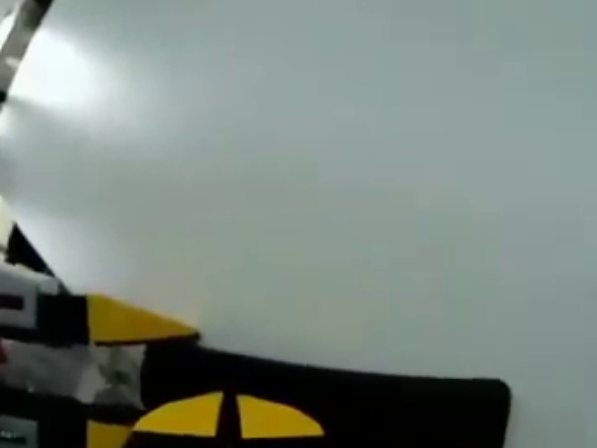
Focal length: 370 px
how far apart the spot at [310, 161] and the remote control near [397, 433]
About 4.5 inches

Work out how far the counter near [397, 85] is from the camera's viewpoint.
About 5.6 inches

Which of the spot at [276, 417] and the spot at [177, 158] is at the greater distance from the camera?
The spot at [177, 158]

Tell me how far into the scene the remote control near [397, 433] sits, measured from the camera.
About 4.1 inches

Measure how much further back the spot at [142, 161] is relative to the spot at [310, 161].
About 2.6 inches

